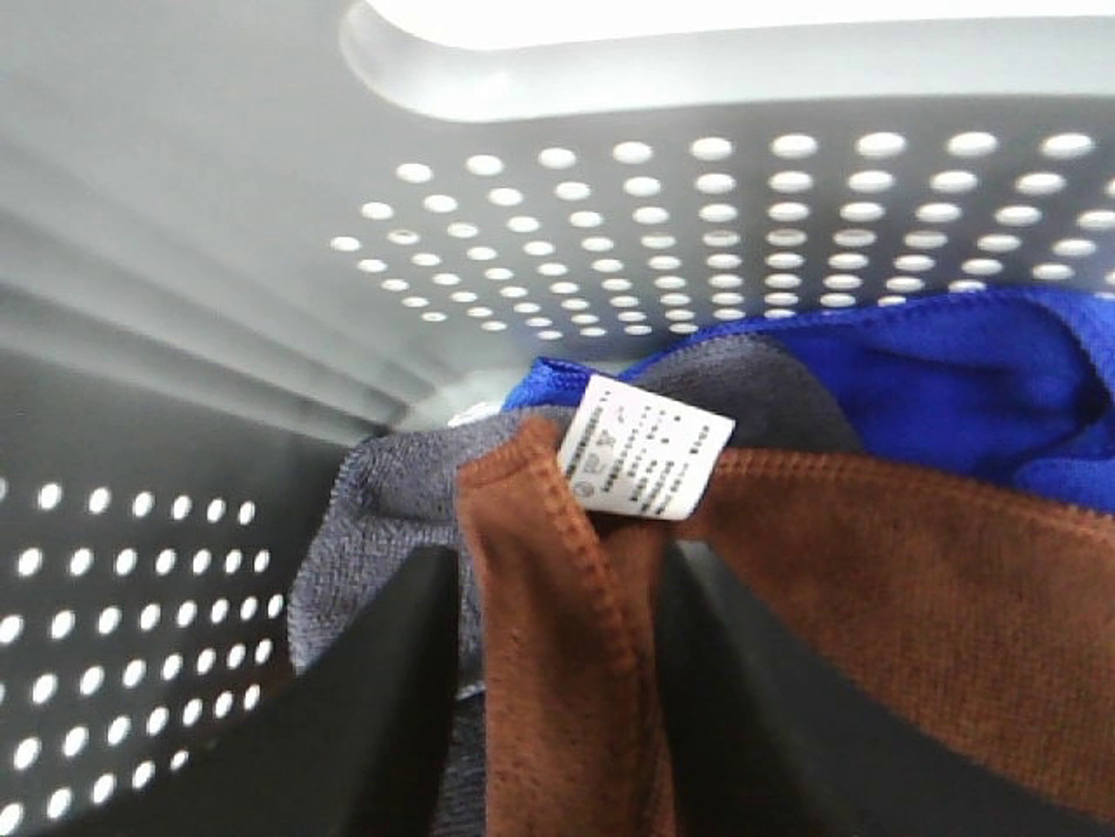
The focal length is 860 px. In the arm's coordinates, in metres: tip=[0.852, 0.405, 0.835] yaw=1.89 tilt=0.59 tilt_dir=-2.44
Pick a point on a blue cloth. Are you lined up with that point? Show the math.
Blue cloth: at (941, 374)
Going straight down, the gripper lands at: (554, 606)
Error right in the picture ≈ 0.064 m
Error up in the picture ≈ 0.042 m
Picture right, in the arm's axes = (cos(yaw), sin(yaw)) = (cos(1.89), sin(1.89)) = (-0.314, 0.949)
Picture up, in the arm's axes = (-sin(yaw), cos(yaw)) = (-0.949, -0.314)
Move = error right · picture right + error up · picture up = 0.064 · (-0.314, 0.949) + 0.042 · (-0.949, -0.314) = (-0.060, 0.048) m
Goal = tip + move = (0.852, 0.405) + (-0.060, 0.048) = (0.792, 0.453) m
Distance to move = √((-0.060)² + 0.048²) = 0.077 m
Lined up (within 0.02 m)? 0.077 ≥ 0.02, so no
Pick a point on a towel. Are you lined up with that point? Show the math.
Towel: at (838, 609)
Going straight down, the gripper lands at: (554, 606)
Error right in the picture ≈ 0.040 m
Error up in the picture ≈ -0.002 m
Picture right, in the arm's axes = (cos(yaw), sin(yaw)) = (cos(1.89), sin(1.89)) = (-0.314, 0.949)
Picture up, in the arm's axes = (-sin(yaw), cos(yaw)) = (-0.949, -0.314)
Move = error right · picture right + error up · picture up = 0.040 · (-0.314, 0.949) + (-0.002) · (-0.949, -0.314) = (-0.011, 0.039) m
Goal = tip + move = (0.852, 0.405) + (-0.011, 0.039) = (0.841, 0.444) m
Distance to move = √((-0.011)² + 0.039²) = 0.041 m
Lined up (within 0.02 m)? 0.041 ≥ 0.02, so no
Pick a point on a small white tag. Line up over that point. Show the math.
Small white tag: at (645, 449)
Going straight down, the gripper lands at: (554, 606)
Error right in the picture ≈ 0.010 m
Error up in the picture ≈ 0.025 m
Picture right, in the arm's axes = (cos(yaw), sin(yaw)) = (cos(1.89), sin(1.89)) = (-0.314, 0.949)
Picture up, in the arm's axes = (-sin(yaw), cos(yaw)) = (-0.949, -0.314)
Move = error right · picture right + error up · picture up = 0.010 · (-0.314, 0.949) + 0.025 · (-0.949, -0.314) = (-0.027, 0.002) m
Goal = tip + move = (0.852, 0.405) + (-0.027, 0.002) = (0.825, 0.407) m
Distance to move = √((-0.027)² + 0.002²) = 0.027 m
Already lined up (within 0.02 m)? 0.027 ≥ 0.02, so no
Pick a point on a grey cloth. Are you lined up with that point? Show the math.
Grey cloth: at (377, 523)
Going straight down, the gripper lands at: (554, 606)
Error right in the picture ≈ -0.049 m
Error up in the picture ≈ 0.012 m
Picture right, in the arm's axes = (cos(yaw), sin(yaw)) = (cos(1.89), sin(1.89)) = (-0.314, 0.949)
Picture up, in the arm's axes = (-sin(yaw), cos(yaw)) = (-0.949, -0.314)
Move = error right · picture right + error up · picture up = -0.049 · (-0.314, 0.949) + 0.012 · (-0.949, -0.314) = (0.004, -0.050) m
Goal = tip + move = (0.852, 0.405) + (0.004, -0.050) = (0.856, 0.355) m
Distance to move = √(0.004² + (-0.050)²) = 0.050 m
Lined up (within 0.02 m)? 0.050 ≥ 0.02, so no
